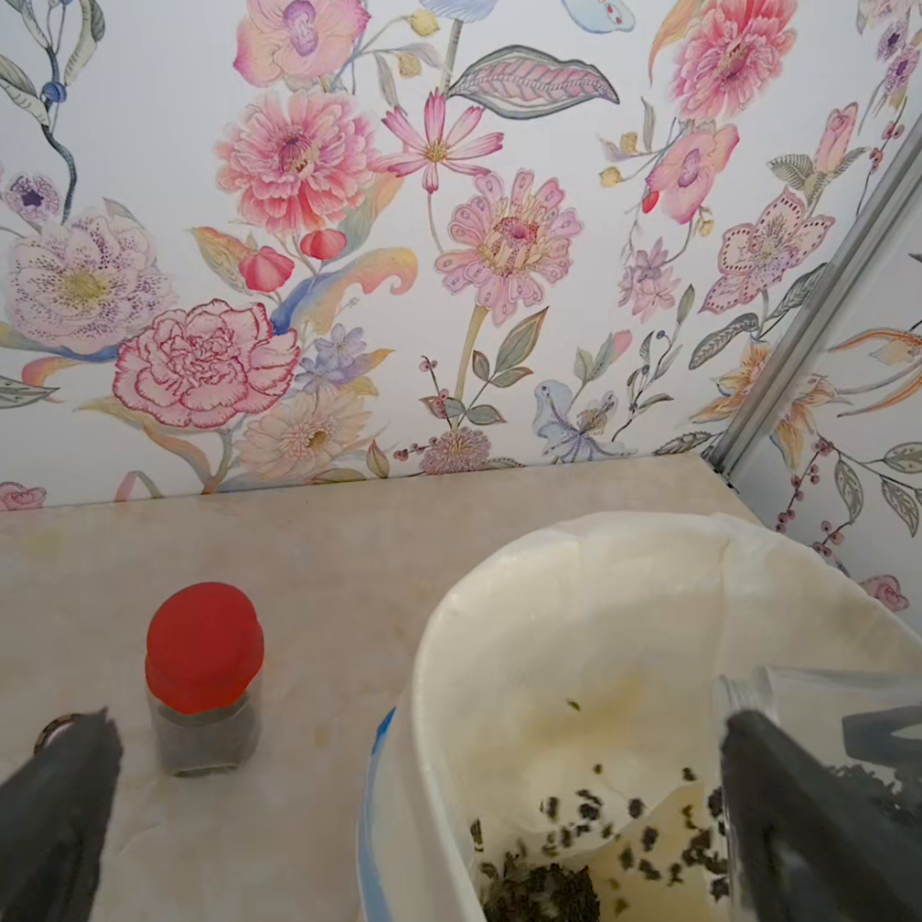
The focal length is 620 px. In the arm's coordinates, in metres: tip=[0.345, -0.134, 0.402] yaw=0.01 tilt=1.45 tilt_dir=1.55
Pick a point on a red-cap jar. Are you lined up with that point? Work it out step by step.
Red-cap jar: pixel (203, 674)
Going straight down, the gripper lands: below the picture
Error right in the picture ≈ -0.072 m
Error up in the picture ≈ 0.167 m
Picture right, in the arm's axes = (cos(yaw), sin(yaw)) = (cos(0.01), sin(0.01)) = (1.000, 0.010)
Picture up, in the arm's axes = (-sin(yaw), cos(yaw)) = (-0.010, 1.000)
Move = error right × picture right + error up × picture up = -0.072 × (1.000, 0.010) + 0.167 × (-0.010, 1.000) = (-0.074, 0.166) m
Goal = tip + move = (0.345, -0.134) + (-0.074, 0.166) = (0.271, 0.032) m
Length of the move = √((-0.074)² + 0.166²) = 0.182 m
Lined up (within 0.02 m)? 0.182 ≥ 0.02, so no
